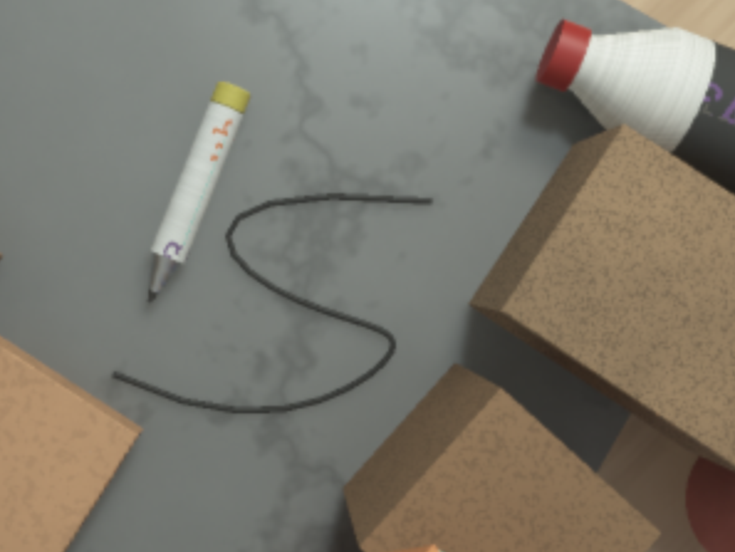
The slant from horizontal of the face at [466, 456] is 0 degrees.
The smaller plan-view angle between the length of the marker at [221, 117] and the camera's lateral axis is 69 degrees.
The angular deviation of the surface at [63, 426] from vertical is 90 degrees.
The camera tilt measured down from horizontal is 85 degrees.
